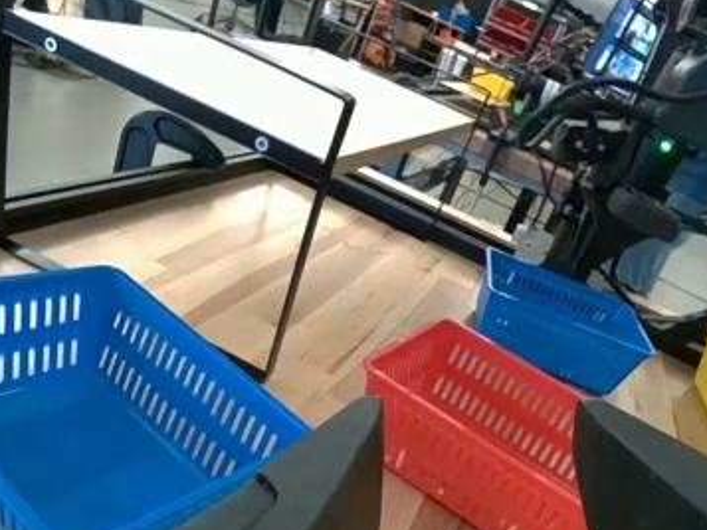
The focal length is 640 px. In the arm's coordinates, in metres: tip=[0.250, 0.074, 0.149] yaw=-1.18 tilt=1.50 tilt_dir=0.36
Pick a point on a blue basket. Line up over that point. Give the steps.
Blue basket: pixel (82, 422)
Where the gripper would land: below the image
Offset right in the image ≈ -0.126 m
Offset up in the image ≈ 0.166 m
Image right, in the arm's axes = (cos(yaw), sin(yaw)) = (cos(-1.18), sin(-1.18)) = (0.381, -0.925)
Image up, in the arm's axes = (-sin(yaw), cos(yaw)) = (0.925, 0.381)
Move = offset right × image right + offset up × image up = -0.126 × (0.381, -0.925) + 0.166 × (0.925, 0.381) = (0.106, 0.180) m
Goal = tip + move = (0.250, 0.074) + (0.106, 0.180) = (0.356, 0.254) m
Distance to move = √(0.106² + 0.180²) = 0.209 m
Lined up before moving (within 0.02 m)? 0.209 ≥ 0.02, so no
